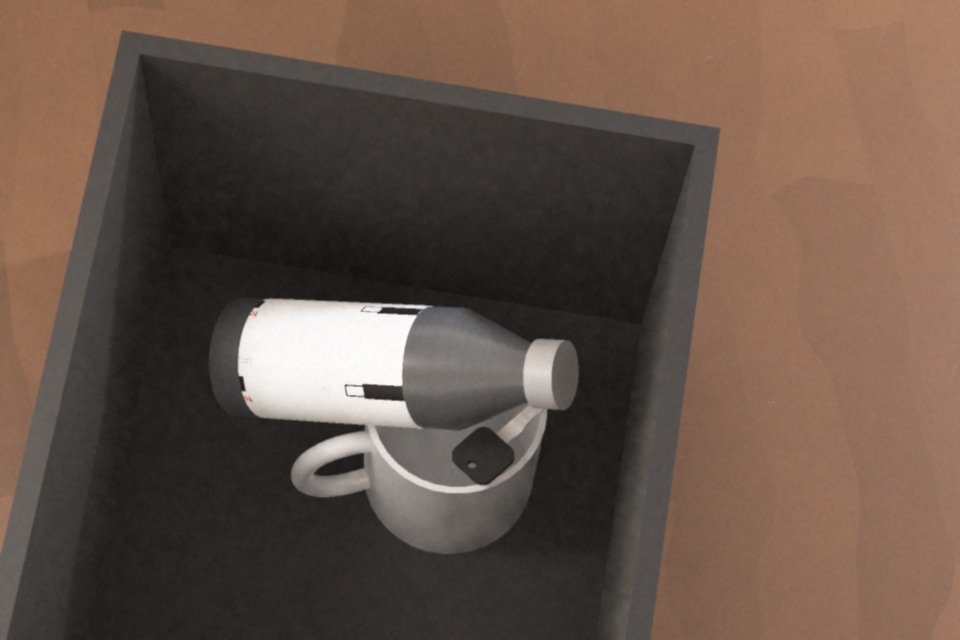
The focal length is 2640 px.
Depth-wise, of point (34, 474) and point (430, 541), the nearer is point (34, 474).
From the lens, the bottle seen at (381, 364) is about 1.14 metres away.
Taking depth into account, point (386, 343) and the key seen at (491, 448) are 0.08 metres apart.
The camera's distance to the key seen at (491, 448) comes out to 1.19 metres.
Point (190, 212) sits 1.28 metres from the camera.
